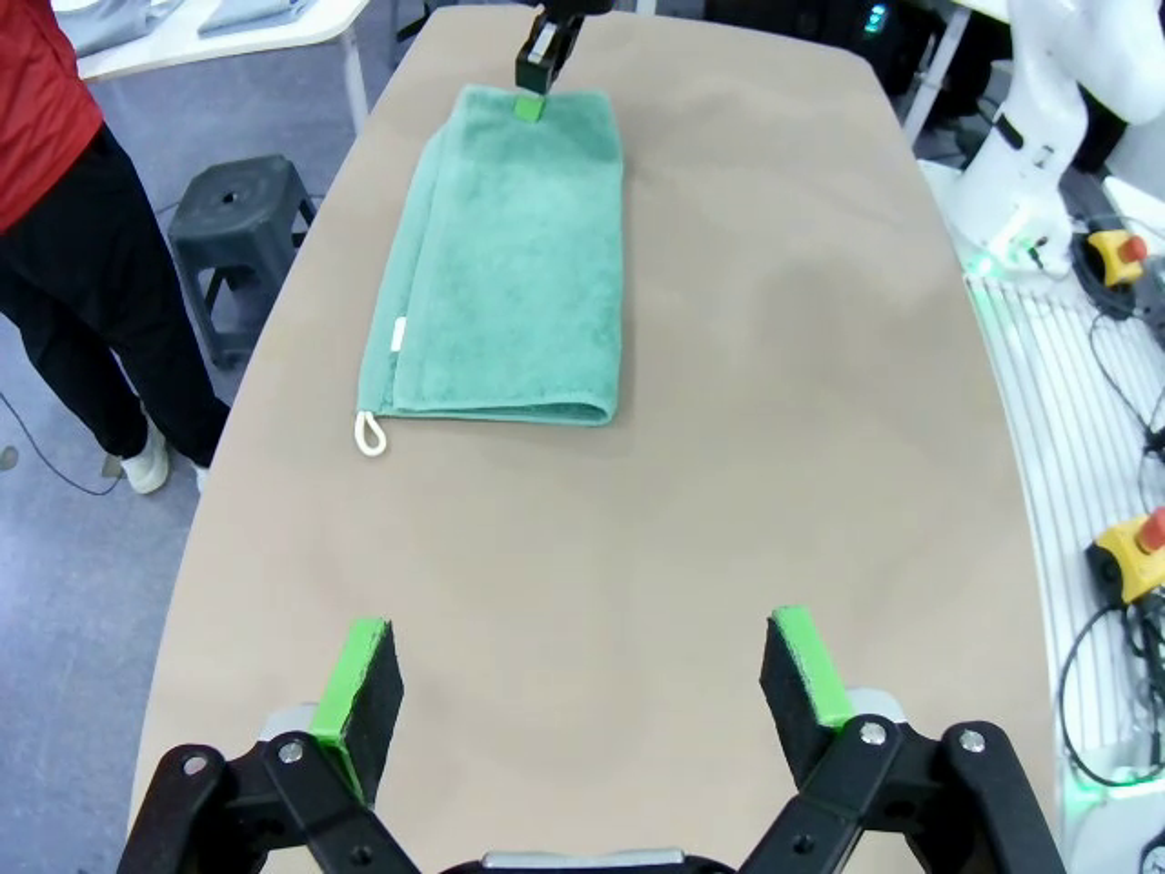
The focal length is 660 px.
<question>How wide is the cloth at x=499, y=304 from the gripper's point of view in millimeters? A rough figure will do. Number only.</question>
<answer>186</answer>
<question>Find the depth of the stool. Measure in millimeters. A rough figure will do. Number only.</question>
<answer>1157</answer>
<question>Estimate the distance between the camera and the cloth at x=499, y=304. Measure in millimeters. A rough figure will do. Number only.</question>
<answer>485</answer>
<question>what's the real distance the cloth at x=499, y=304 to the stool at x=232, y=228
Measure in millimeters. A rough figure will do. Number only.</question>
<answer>990</answer>
